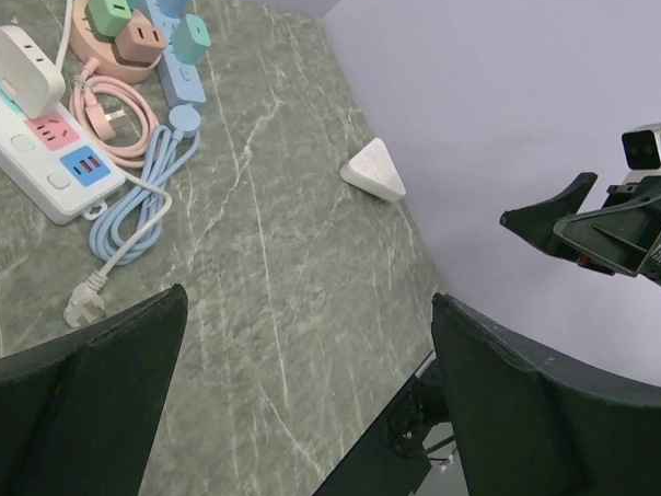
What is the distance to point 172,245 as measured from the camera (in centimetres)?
47.9

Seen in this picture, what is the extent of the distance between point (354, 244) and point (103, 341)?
25.13 inches

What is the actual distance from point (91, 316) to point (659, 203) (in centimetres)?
50.3

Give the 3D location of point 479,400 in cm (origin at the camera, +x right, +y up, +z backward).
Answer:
(3.6, -3.7, -10.4)

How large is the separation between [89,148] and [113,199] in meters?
0.059

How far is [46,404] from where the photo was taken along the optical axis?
0.245ft

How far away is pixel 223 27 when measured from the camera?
667mm

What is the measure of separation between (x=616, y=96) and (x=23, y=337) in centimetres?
84.1

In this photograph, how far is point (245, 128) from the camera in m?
0.629

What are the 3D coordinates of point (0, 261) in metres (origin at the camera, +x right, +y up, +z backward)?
(-0.281, -0.011, -0.357)

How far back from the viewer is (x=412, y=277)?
2.700 feet

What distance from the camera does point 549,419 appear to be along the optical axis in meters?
0.072

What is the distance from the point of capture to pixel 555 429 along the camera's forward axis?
0.070 m

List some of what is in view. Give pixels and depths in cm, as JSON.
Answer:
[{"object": "plug", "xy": [20, 66], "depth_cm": 35.0}]

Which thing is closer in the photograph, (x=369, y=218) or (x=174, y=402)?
(x=174, y=402)

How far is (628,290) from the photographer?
744 mm

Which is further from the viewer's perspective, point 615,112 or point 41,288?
point 615,112

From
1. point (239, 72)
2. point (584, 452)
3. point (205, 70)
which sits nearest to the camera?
point (584, 452)
